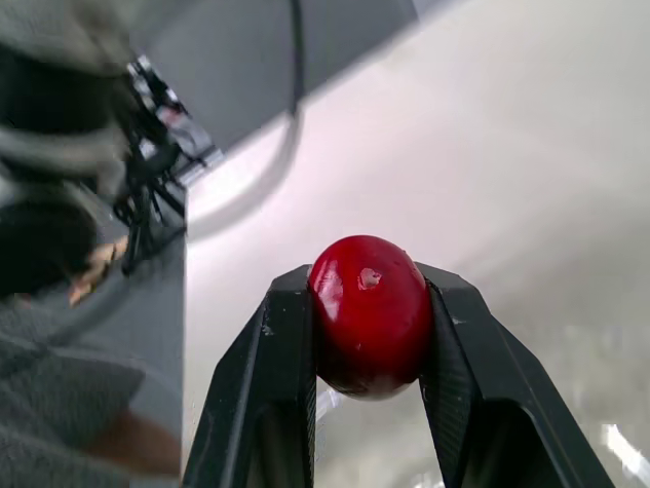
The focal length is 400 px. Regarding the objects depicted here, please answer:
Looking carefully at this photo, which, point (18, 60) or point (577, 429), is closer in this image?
point (577, 429)

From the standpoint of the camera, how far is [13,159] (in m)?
0.176

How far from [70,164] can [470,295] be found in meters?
0.193

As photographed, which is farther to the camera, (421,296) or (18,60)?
(18,60)

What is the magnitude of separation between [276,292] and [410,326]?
25mm

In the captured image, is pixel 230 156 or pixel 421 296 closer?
pixel 421 296

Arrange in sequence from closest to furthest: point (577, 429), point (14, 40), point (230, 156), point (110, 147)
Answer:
1. point (577, 429)
2. point (14, 40)
3. point (110, 147)
4. point (230, 156)

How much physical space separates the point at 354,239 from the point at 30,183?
0.180m

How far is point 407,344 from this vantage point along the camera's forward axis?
0.234ft

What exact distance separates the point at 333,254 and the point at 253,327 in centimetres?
2.2

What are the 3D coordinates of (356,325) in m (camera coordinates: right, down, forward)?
(0.006, 0.014, 0.071)

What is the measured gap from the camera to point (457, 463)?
0.205ft

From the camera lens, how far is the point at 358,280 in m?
0.074

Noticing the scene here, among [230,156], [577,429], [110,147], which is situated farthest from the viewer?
[230,156]

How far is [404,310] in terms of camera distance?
0.236 feet

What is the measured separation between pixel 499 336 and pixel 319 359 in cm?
3.2

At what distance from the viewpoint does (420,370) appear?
0.250ft

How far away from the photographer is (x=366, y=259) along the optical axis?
0.076m

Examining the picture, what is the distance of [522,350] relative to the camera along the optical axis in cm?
6.3

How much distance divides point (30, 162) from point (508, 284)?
27.3 centimetres

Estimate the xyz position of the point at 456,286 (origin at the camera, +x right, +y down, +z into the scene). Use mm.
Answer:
(25, 8, 75)

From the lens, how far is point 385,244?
0.082 m

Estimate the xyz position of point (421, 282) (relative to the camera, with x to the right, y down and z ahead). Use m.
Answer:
(0.019, 0.007, 0.077)
